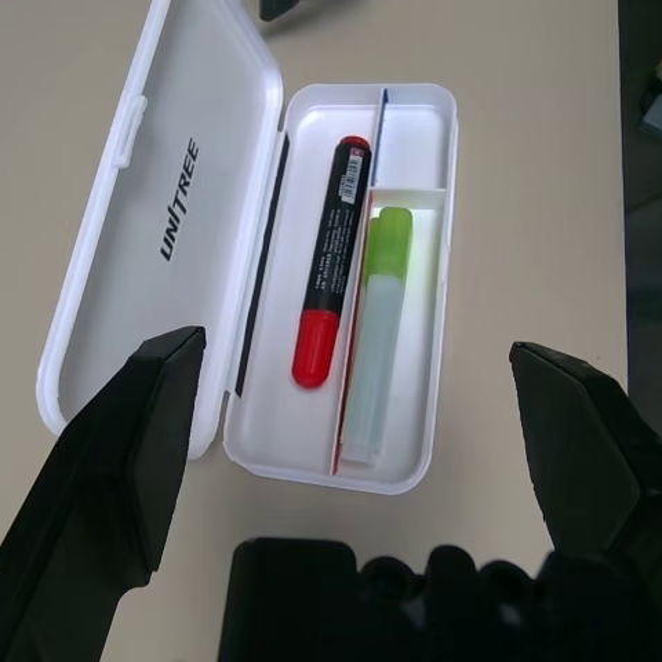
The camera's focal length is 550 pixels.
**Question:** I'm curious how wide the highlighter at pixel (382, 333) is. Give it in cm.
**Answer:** 1.8 cm

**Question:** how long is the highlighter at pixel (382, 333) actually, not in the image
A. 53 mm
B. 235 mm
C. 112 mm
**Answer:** C

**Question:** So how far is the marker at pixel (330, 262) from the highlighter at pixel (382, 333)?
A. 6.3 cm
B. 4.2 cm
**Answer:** B

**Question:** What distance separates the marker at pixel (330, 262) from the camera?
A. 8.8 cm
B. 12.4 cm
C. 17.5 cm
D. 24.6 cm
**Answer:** D

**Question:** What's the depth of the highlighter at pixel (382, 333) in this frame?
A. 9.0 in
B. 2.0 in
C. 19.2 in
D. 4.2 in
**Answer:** A

